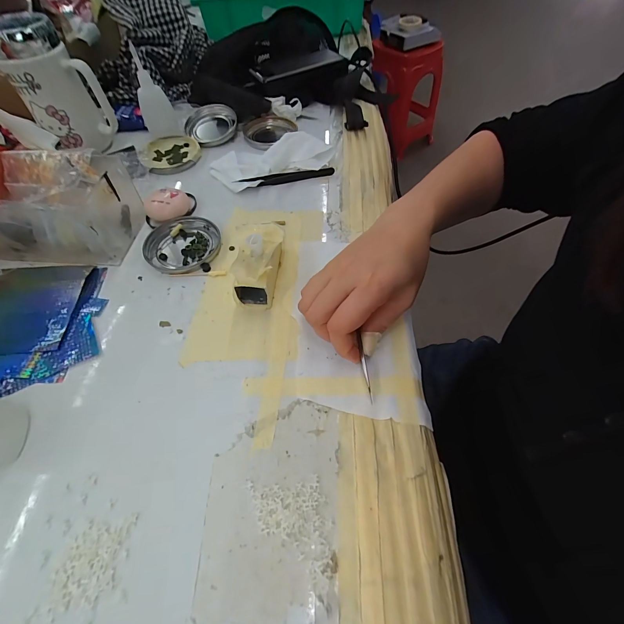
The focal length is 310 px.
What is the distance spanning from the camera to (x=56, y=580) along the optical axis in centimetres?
18.7

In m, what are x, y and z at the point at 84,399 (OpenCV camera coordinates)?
(-0.181, 0.070, 0.249)

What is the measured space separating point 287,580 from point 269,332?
171 mm

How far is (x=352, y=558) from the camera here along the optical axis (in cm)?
19.0

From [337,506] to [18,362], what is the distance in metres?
0.286

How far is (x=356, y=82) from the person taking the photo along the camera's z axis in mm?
520

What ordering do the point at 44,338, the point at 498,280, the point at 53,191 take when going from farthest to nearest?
the point at 498,280 → the point at 53,191 → the point at 44,338

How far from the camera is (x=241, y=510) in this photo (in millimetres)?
206

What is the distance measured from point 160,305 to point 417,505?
0.886 ft

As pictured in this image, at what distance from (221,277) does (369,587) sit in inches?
10.56

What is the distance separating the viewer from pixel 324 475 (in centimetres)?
21.7

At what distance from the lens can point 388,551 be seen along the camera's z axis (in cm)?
18.7

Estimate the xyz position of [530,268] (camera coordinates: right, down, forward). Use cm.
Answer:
(83.5, -16.6, 119.4)

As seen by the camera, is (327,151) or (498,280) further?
(498,280)

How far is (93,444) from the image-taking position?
23.0 centimetres

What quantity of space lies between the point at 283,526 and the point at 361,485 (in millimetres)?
56

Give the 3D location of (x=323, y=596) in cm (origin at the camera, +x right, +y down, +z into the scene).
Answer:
(0.7, 16.6, 18.2)

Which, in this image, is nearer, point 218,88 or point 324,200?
point 324,200

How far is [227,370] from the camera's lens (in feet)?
0.854

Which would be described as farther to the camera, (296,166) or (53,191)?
(296,166)

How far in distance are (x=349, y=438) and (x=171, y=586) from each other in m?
0.139

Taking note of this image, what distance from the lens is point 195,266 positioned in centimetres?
32.1

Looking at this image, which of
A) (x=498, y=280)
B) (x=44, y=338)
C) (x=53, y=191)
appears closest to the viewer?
(x=44, y=338)
